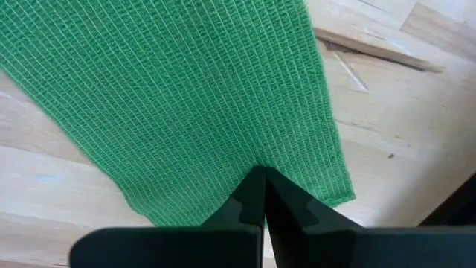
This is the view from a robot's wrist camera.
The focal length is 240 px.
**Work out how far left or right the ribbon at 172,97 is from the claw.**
3.7 cm left or so.

